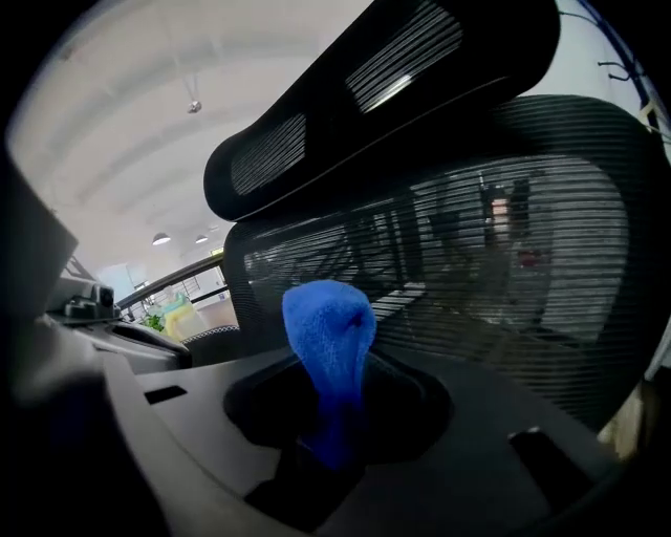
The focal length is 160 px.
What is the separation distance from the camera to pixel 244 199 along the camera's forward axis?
0.181 metres

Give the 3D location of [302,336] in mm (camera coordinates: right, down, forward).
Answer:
(-18, 34, 74)

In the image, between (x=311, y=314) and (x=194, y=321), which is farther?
(x=194, y=321)

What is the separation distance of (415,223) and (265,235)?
17.8cm

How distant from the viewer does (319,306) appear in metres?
0.077

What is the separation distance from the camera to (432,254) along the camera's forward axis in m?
0.100

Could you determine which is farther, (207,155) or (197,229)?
(197,229)

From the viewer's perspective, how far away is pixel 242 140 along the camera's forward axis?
0.167 metres

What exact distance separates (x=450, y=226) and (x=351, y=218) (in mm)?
75

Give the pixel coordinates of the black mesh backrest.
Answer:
(504, 262)

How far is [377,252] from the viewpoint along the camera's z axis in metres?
0.122

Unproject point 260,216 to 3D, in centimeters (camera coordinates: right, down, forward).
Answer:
(-10.2, -6.6, 18.8)

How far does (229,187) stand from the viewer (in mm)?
181

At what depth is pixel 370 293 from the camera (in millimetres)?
128

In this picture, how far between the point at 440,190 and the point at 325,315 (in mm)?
106

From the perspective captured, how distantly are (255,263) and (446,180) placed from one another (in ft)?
0.793

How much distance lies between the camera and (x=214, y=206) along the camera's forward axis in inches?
7.55

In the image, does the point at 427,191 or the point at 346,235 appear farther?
the point at 346,235
